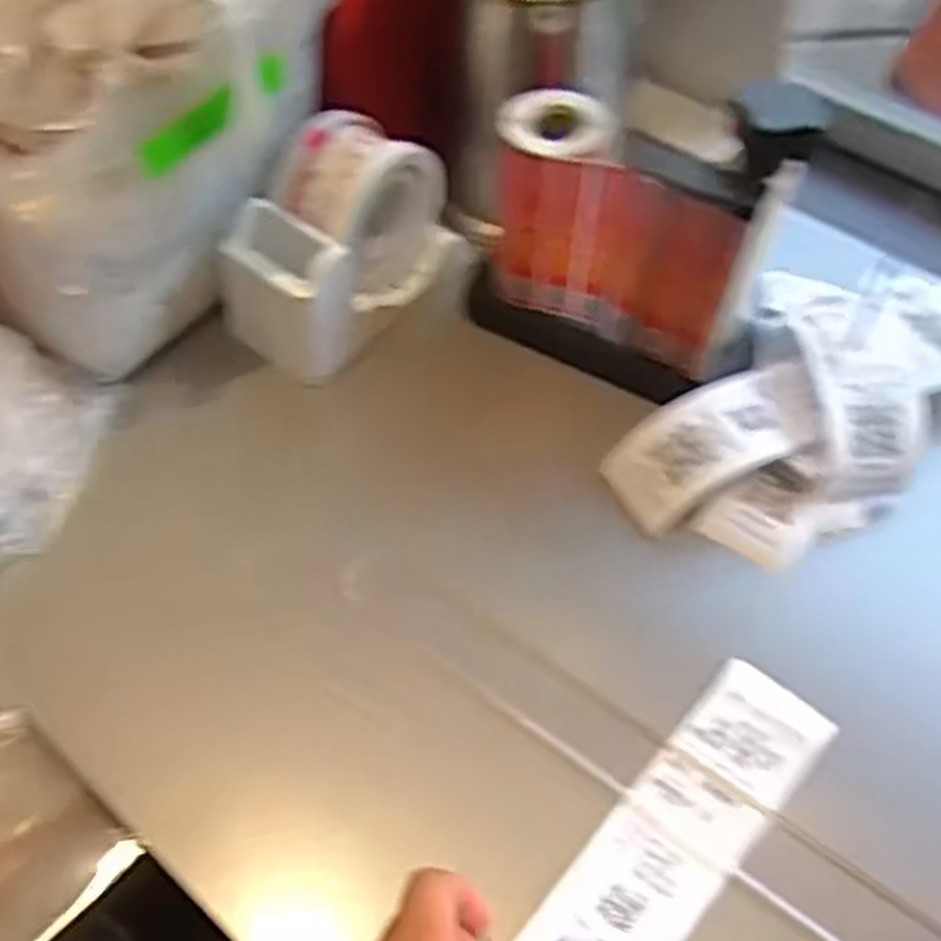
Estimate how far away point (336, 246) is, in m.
0.591
